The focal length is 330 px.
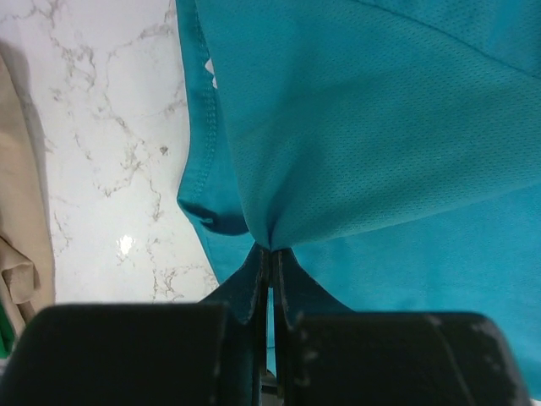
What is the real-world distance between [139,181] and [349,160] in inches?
4.90

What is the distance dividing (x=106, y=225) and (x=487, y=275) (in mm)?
238

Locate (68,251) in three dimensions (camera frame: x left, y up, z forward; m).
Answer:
(0.144, -0.033, 0.229)

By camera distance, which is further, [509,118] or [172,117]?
[172,117]

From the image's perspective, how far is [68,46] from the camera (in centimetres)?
15.5

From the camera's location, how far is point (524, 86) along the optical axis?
0.412 ft

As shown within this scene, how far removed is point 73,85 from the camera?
6.47 inches

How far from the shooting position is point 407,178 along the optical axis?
0.441 ft

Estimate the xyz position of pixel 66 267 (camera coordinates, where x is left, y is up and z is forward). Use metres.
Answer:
(0.151, -0.046, 0.238)

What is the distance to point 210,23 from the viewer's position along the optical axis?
0.428ft

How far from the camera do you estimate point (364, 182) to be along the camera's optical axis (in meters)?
0.132

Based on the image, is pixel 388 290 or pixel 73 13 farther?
pixel 388 290

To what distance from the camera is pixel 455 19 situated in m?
0.118

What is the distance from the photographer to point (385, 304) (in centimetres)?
21.0

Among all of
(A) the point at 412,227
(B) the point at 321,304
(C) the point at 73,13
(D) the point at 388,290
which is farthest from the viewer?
(D) the point at 388,290

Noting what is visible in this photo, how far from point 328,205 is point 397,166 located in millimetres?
32

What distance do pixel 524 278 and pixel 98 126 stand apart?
0.258 meters
